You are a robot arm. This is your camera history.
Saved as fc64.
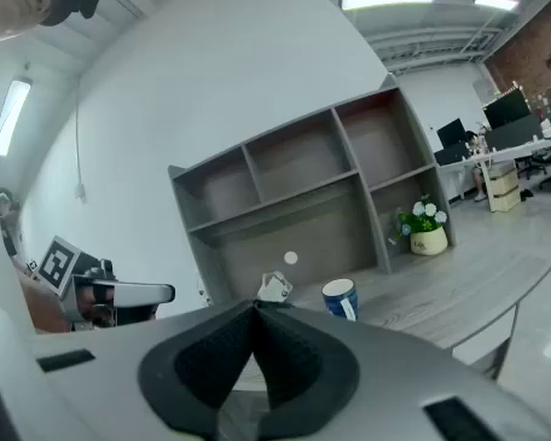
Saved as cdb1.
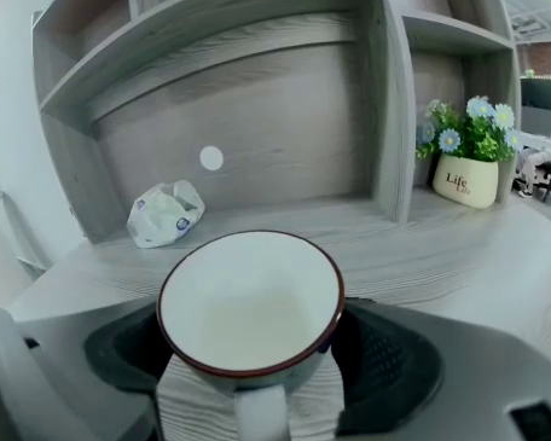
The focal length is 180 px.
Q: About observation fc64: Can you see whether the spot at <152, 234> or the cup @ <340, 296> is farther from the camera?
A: the spot at <152, 234>
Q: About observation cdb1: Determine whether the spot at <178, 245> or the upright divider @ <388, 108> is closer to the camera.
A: the upright divider @ <388, 108>
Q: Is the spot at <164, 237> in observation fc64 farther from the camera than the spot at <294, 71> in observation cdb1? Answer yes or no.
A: yes
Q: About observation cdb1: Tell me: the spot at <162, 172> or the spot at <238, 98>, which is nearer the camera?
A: the spot at <238, 98>
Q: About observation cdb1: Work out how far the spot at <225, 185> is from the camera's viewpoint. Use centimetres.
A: 36.7 cm
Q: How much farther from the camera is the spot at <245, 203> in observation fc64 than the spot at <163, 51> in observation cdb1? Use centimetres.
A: 51.4 cm
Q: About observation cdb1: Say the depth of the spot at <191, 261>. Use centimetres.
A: 8.1 cm
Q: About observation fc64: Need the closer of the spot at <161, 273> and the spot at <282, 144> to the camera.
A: the spot at <282, 144>
